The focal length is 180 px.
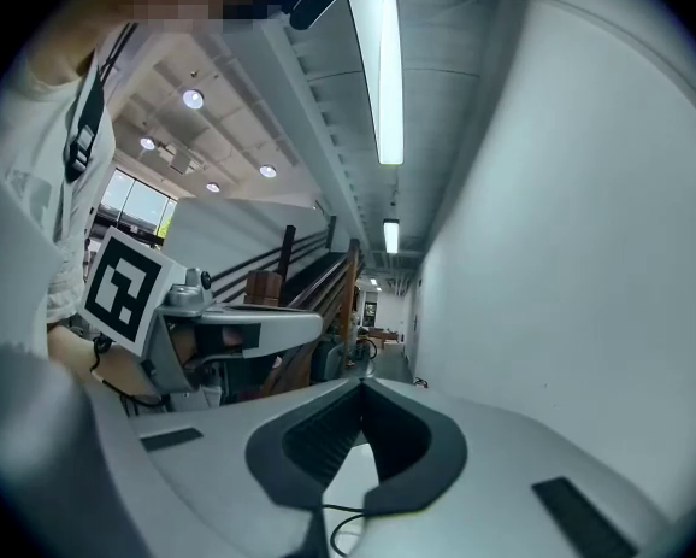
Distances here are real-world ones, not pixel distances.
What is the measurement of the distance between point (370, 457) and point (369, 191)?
2.398m

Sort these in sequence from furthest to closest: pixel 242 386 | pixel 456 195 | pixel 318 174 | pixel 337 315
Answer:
1. pixel 337 315
2. pixel 318 174
3. pixel 456 195
4. pixel 242 386

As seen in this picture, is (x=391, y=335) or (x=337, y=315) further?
(x=391, y=335)

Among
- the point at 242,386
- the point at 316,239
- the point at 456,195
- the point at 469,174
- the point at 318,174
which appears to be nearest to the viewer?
the point at 242,386

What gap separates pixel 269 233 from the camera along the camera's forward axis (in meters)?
3.093

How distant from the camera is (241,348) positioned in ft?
0.443

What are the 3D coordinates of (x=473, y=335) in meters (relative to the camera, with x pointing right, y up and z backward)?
(0.703, -0.314, -0.859)

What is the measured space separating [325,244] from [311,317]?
5167 millimetres

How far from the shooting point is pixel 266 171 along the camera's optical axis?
16.224ft

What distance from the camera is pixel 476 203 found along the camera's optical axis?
96.7 centimetres

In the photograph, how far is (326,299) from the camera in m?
2.212

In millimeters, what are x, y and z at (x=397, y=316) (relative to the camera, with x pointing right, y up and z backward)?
(1395, -1046, -4903)

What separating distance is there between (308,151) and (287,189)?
5008mm

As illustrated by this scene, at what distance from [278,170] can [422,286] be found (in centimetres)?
518.3

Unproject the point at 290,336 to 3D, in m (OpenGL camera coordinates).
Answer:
(-0.051, -0.050, -0.153)

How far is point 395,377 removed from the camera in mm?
2925

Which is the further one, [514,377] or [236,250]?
[236,250]

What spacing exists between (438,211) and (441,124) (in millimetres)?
1249

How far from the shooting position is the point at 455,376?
99.8 cm

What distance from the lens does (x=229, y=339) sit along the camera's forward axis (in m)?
0.131

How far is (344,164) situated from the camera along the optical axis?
176.4cm

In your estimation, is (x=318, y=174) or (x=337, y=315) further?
(x=337, y=315)

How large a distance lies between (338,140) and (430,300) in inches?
84.28
